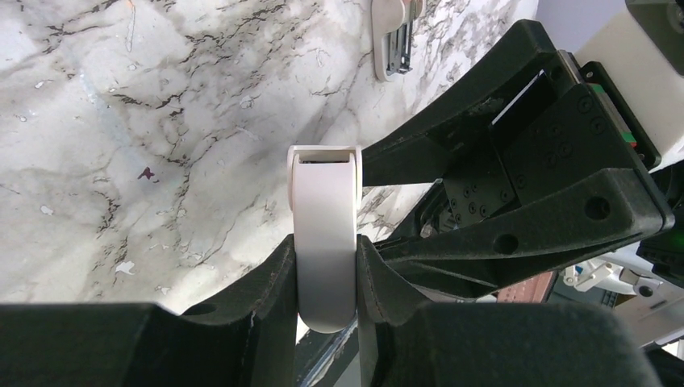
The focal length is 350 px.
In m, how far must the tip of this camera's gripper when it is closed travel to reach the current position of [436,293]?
0.07

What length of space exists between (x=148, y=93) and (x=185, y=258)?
88 mm

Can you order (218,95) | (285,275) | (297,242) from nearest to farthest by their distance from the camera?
1. (285,275)
2. (297,242)
3. (218,95)

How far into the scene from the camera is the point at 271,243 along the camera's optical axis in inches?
9.43

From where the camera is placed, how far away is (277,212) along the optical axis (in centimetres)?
23.4

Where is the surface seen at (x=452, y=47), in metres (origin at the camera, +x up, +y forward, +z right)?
(0.152, 0.350, 0.107)

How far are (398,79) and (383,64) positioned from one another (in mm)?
41

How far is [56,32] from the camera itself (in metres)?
0.12

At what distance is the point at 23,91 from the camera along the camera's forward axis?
118mm

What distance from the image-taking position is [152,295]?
181mm

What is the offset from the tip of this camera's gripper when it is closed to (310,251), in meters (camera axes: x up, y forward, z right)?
(0.000, -0.027, -0.005)

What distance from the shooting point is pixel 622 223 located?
0.11 meters

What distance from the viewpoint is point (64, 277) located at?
0.479 feet

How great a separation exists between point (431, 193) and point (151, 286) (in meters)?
0.33

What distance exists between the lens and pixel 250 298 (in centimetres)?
8.0

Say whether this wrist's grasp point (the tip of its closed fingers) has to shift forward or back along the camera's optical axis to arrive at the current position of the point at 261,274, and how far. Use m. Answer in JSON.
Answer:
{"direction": "back", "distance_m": 0.051}

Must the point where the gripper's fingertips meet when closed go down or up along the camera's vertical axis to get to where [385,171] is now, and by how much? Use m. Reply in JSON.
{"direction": "up", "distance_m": 0.033}

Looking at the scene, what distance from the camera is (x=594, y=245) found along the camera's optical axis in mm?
122

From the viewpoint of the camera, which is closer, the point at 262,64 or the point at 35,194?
the point at 35,194

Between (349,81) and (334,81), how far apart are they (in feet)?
0.05

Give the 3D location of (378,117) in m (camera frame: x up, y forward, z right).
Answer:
(0.067, 0.290, 0.028)

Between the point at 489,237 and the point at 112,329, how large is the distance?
0.13 meters

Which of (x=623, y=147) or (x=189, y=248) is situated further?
(x=189, y=248)

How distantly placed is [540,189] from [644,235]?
0.144ft

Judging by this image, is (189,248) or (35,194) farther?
(189,248)

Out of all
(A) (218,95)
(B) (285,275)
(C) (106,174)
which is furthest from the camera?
(A) (218,95)

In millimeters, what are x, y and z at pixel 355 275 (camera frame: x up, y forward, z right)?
(-28, 125, 4)
